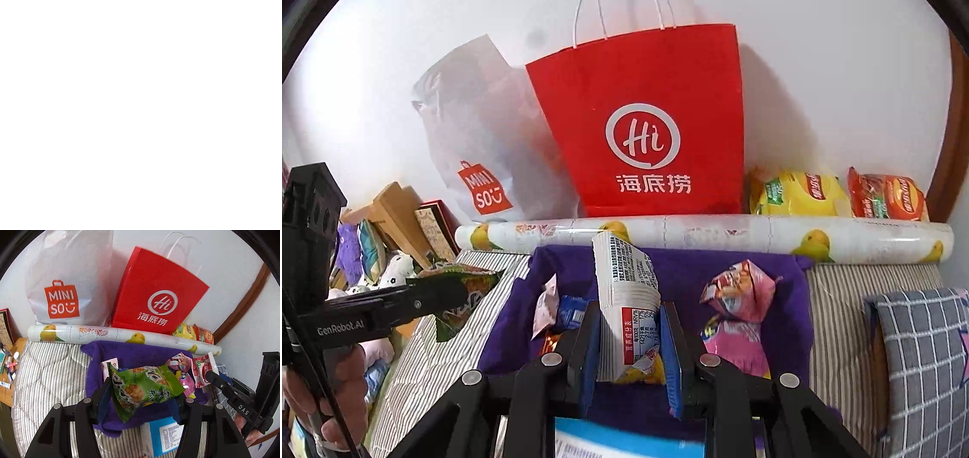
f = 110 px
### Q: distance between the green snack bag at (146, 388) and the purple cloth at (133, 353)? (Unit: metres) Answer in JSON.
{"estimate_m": 0.218}

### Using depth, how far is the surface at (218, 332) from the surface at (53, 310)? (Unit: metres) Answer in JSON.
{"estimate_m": 0.863}

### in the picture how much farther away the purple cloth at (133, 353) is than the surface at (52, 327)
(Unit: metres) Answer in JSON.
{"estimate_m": 0.103}

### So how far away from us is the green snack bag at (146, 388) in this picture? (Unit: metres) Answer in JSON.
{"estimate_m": 0.094}

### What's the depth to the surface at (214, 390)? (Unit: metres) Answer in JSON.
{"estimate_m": 0.345}

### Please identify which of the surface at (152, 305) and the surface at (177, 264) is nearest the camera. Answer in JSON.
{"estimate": "surface at (177, 264)"}

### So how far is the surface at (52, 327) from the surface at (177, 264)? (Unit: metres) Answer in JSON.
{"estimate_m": 0.335}

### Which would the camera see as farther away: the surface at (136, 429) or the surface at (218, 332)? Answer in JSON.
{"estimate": "surface at (218, 332)"}

